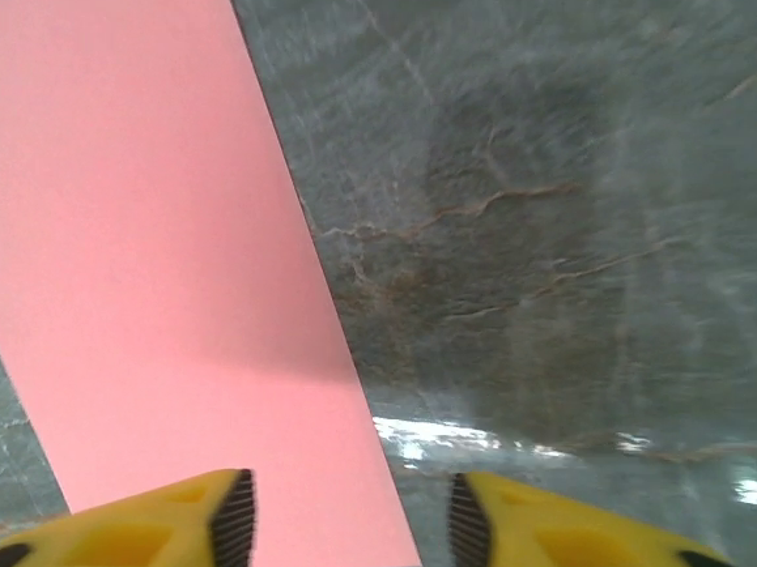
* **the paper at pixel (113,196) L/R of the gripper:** Left.
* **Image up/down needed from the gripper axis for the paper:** Up.
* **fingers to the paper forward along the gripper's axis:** 4.7 cm.
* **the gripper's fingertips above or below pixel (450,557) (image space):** Above.
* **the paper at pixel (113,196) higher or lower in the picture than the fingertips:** Higher.
